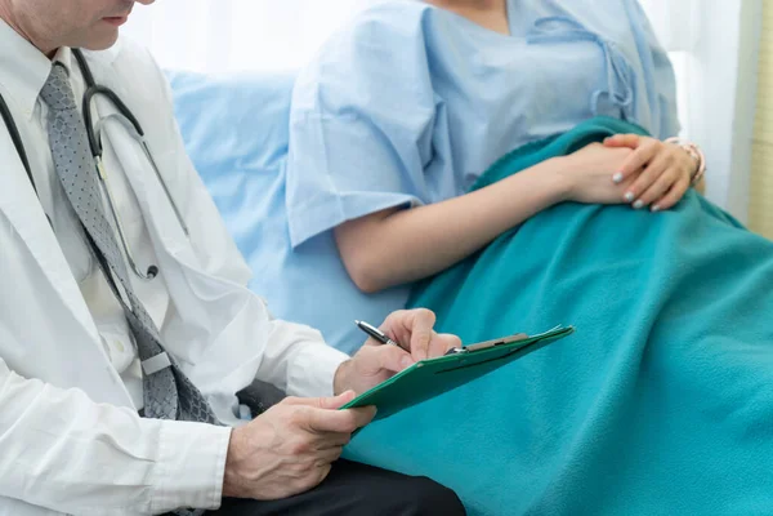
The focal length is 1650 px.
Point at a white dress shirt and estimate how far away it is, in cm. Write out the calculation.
Location: (83, 252)
Endpoints: (57, 53), (142, 406)
Span in the image = √((142 − 57)² + (406 − 53)²) = 363 px
Physical span ≈ 43.7 cm
Depth = focal length × physical span / span in the image = 1650 × 43.7 / 363 = 198.6 cm
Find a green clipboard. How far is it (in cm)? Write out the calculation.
Location: (450, 370)
Endpoints: (342, 409), (571, 327)
Span in the image = √((571 − 342)² + (409 − 327)²) = 243 px
Physical span ≈ 26.0 cm
Depth = focal length × physical span / span in the image = 1650 × 26.0 / 243 = 176.5 cm
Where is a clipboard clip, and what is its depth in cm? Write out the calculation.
Location: (487, 345)
Endpoints: (446, 354), (527, 336)
Span in the image = √((527 − 446)² + (354 − 336)²) = 83 px
Physical span ≈ 9.0 cm
Depth = focal length × physical span / span in the image = 1650 × 9.0 / 83 = 178.9 cm
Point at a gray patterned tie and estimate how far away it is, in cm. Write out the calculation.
Location: (110, 256)
Endpoints: (45, 83), (179, 418)
Span in the image = √((179 − 45)² + (418 − 83)²) = 361 px
Physical span ≈ 43.0 cm
Depth = focal length × physical span / span in the image = 1650 × 43.0 / 361 = 196.5 cm
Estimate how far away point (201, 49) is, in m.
2.827
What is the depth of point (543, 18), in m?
2.690
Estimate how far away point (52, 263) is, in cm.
185.5
